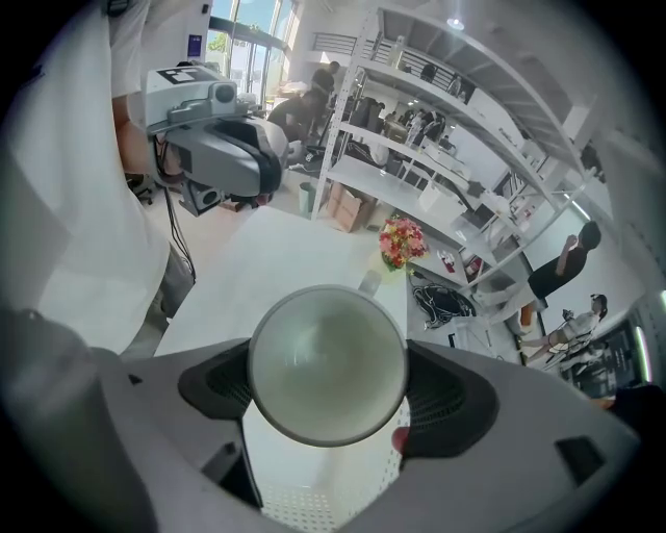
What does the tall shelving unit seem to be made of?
The shelving unit seems to be made of white-painted metal.
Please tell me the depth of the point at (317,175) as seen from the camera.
About 178.6 cm
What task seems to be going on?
gripping and moving a cup
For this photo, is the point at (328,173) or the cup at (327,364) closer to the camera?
The cup at (327,364)
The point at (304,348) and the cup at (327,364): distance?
About 1.4 cm
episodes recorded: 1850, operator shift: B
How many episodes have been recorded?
1850 episodes
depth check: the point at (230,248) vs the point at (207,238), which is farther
The point at (207,238)
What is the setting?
a busy indoor workshop or lab
